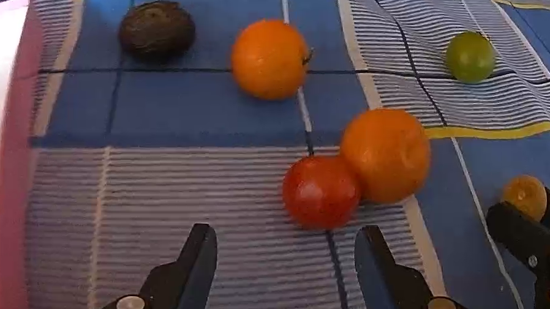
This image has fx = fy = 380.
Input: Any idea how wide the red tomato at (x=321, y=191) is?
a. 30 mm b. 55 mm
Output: a. 30 mm
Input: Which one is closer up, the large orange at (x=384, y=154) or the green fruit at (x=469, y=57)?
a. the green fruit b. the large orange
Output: b. the large orange
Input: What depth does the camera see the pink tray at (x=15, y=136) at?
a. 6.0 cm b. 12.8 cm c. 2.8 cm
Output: b. 12.8 cm
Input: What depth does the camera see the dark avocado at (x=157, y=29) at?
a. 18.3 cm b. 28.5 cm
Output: a. 18.3 cm
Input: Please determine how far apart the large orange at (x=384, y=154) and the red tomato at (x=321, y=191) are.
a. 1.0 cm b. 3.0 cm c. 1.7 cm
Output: b. 3.0 cm
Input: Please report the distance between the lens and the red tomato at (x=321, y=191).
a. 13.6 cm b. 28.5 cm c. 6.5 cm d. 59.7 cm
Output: a. 13.6 cm
